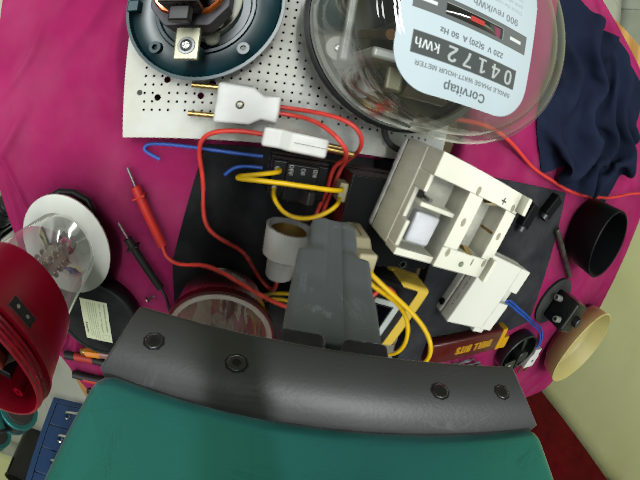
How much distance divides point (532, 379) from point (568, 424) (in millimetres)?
586

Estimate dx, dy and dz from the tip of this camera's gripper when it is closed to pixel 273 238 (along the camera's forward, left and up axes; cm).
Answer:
(7.9, 3.8, 0.4)

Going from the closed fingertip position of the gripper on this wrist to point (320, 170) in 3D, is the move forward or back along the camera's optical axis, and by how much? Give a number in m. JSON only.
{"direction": "forward", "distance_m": 0.070}

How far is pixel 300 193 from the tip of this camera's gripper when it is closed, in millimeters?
76

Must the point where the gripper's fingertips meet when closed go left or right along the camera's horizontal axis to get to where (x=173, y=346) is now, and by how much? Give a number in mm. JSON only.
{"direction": "left", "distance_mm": 33}

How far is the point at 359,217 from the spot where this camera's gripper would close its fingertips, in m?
0.082

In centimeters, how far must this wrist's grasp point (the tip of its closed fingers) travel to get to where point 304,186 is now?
6.0

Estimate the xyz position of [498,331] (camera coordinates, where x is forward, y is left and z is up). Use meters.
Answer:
(0.353, -0.227, -0.117)

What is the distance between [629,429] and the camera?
0.501 meters

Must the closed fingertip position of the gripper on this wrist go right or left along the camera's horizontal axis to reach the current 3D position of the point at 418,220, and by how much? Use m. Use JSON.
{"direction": "right", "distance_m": 0.056}

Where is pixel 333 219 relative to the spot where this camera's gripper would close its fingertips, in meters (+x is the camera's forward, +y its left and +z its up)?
(0.093, -0.007, 0.019)

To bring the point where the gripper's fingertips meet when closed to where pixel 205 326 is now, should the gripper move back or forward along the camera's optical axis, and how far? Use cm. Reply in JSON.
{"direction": "back", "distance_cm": 8.9}

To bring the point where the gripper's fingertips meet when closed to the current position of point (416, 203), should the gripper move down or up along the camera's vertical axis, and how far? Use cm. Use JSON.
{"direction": "up", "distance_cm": 2.5}

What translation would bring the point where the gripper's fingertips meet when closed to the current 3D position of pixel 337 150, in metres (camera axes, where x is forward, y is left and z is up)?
(0.048, -0.007, 0.061)

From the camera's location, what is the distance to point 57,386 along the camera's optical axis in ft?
2.451

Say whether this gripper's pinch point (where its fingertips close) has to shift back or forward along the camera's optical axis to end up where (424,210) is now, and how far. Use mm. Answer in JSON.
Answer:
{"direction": "forward", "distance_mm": 43}

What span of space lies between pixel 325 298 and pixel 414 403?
0.152ft

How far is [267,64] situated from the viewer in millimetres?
189

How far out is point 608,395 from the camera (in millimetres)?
616

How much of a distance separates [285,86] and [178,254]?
16.1cm
